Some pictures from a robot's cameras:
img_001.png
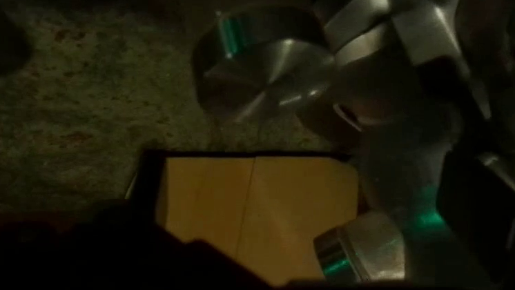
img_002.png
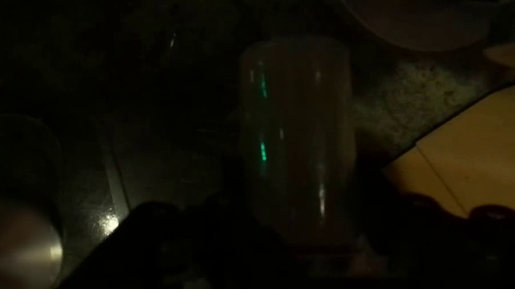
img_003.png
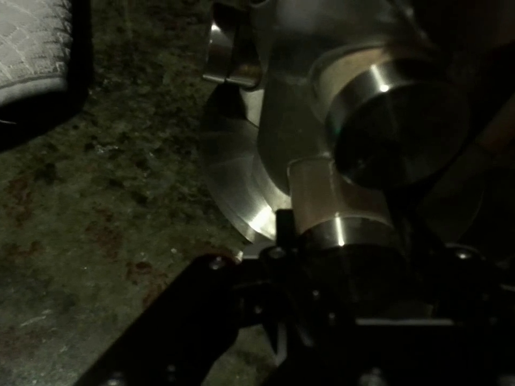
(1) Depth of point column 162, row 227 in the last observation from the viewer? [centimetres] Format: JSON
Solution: {"value_cm": 24.4}
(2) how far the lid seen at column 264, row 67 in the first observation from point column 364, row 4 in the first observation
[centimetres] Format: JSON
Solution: {"value_cm": 10.0}
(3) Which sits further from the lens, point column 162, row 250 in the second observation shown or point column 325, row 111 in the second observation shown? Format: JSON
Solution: {"value": "point column 325, row 111 in the second observation shown"}
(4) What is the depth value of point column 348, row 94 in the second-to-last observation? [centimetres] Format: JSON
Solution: {"value_cm": 15.2}
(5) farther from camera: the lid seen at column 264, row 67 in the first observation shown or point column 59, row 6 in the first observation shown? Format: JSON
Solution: {"value": "point column 59, row 6 in the first observation shown"}
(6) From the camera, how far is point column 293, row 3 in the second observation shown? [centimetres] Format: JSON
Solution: {"value_cm": 22.8}
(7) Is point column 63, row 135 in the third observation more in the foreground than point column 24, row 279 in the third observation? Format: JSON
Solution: {"value": false}
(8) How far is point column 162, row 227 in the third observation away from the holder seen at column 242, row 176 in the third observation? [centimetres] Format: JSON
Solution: {"value_cm": 6.0}
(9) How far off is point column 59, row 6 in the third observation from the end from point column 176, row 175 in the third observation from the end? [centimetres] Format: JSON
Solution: {"value_cm": 16.4}
